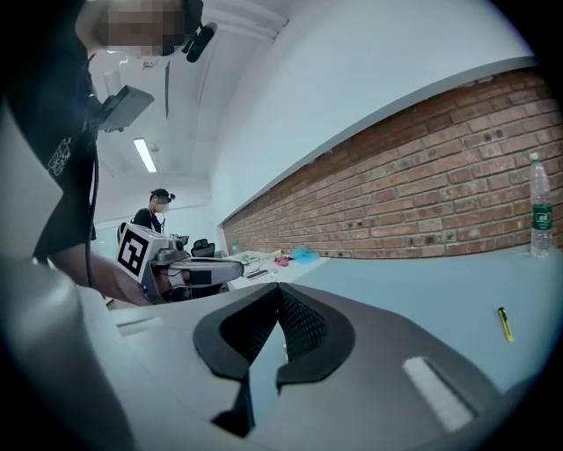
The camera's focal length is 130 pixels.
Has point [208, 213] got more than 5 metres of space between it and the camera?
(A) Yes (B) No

(B) No

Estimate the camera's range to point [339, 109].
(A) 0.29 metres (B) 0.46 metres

(B) 0.46 metres

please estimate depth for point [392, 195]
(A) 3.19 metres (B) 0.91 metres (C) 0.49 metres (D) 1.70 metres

(C) 0.49 metres

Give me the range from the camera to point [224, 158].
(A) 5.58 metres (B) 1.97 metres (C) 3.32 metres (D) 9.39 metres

(B) 1.97 metres

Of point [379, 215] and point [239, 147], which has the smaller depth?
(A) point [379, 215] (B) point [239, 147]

(A) point [379, 215]

